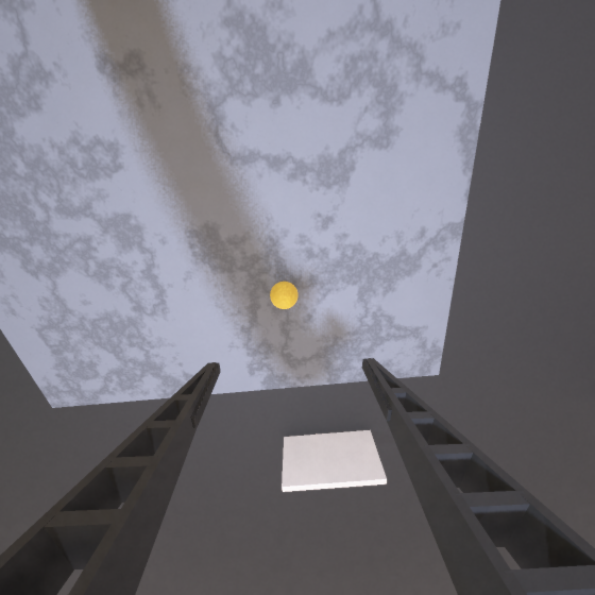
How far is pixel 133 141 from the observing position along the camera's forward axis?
294 millimetres

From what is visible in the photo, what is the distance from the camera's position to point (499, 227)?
115.2 centimetres

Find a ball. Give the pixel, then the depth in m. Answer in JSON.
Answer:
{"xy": [284, 294], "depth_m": 0.331}

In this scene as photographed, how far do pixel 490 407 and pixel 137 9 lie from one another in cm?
230.4

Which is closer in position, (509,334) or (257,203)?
(257,203)

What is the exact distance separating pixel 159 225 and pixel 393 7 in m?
0.38

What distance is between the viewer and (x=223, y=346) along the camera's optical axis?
0.41 meters

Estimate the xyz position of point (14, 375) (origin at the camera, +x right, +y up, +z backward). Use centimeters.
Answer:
(-178.6, -49.3, -144.7)

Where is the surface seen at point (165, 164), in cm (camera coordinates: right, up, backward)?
(-17.5, 17.7, -30.4)

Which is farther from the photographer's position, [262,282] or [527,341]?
[527,341]

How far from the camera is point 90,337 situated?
40.0cm

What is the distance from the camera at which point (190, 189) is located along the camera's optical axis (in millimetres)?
316

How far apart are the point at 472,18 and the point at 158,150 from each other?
396 millimetres

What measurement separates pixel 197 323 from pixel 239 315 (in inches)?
2.97

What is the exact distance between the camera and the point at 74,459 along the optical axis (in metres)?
1.74

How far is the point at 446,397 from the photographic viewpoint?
1.56 metres

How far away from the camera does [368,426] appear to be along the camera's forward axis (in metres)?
1.66
